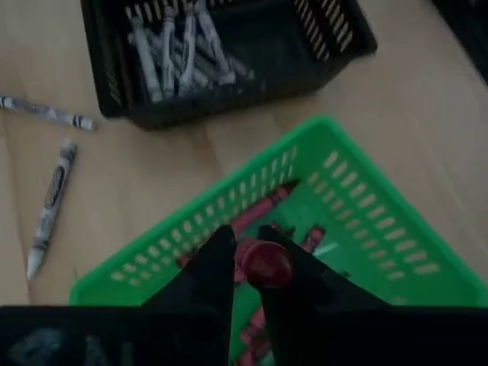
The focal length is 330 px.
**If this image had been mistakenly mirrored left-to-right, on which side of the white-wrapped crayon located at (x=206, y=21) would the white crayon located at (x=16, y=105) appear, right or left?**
right

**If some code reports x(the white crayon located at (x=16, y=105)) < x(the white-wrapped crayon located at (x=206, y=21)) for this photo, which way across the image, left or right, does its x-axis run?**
right

